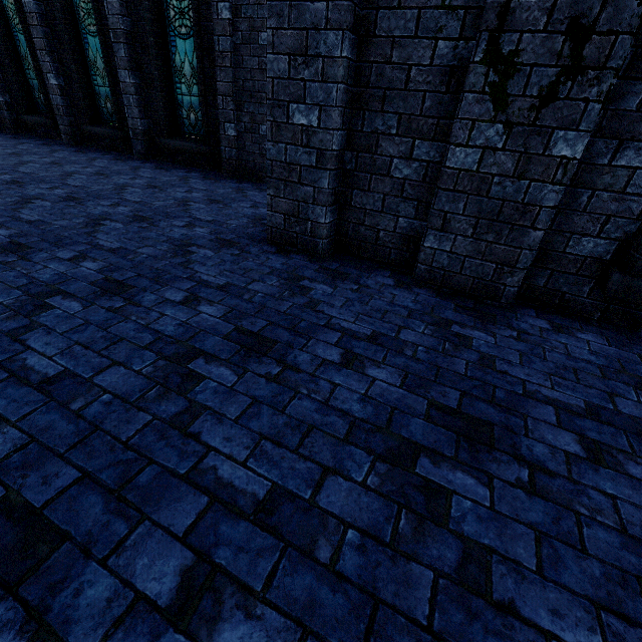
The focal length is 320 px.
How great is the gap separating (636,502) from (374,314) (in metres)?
1.93

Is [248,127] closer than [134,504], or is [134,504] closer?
[134,504]

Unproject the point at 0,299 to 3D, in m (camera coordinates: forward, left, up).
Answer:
(2.53, 2.52, 0.17)

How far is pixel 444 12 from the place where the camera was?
105 inches

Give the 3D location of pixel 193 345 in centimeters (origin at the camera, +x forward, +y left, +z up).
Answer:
(227, 91, -17)

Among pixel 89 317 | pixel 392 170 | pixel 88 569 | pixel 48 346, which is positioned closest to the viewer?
pixel 88 569

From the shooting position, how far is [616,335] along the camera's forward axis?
2967mm

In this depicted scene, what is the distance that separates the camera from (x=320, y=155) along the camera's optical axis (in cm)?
335

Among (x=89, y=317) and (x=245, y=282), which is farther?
(x=245, y=282)

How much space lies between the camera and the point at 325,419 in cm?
183

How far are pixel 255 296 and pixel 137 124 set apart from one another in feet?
26.8

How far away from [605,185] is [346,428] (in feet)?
9.83

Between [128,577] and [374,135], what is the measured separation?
3758 mm

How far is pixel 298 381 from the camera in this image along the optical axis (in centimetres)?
207

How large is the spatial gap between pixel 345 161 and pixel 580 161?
6.98 feet

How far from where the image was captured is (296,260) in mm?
3760

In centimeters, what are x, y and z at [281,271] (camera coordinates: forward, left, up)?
(346, 43, 54)

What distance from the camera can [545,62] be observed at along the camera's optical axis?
2.34 m

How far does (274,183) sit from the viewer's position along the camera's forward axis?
146 inches

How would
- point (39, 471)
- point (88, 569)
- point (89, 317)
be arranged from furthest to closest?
point (89, 317)
point (39, 471)
point (88, 569)

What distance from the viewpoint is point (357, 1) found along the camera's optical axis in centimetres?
278

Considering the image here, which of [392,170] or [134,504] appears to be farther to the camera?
[392,170]

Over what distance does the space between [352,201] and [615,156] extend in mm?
2304
